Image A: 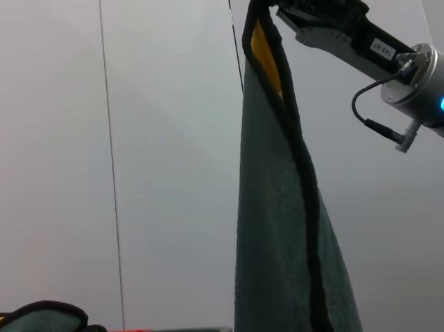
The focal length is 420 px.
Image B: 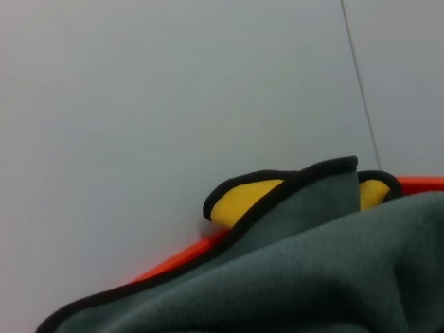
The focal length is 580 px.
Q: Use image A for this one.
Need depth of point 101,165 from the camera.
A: Around 577 millimeters
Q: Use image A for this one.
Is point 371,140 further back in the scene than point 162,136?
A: Yes
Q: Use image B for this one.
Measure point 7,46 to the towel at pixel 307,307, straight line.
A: Around 192 millimeters
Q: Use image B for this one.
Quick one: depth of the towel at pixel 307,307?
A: Around 228 millimeters
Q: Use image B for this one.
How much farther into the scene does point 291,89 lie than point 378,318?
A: Around 176 millimeters
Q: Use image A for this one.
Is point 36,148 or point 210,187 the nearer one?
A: Point 36,148
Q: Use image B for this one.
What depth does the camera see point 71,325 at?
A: Around 309 millimeters
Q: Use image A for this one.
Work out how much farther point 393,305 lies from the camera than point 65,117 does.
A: Around 200 millimeters
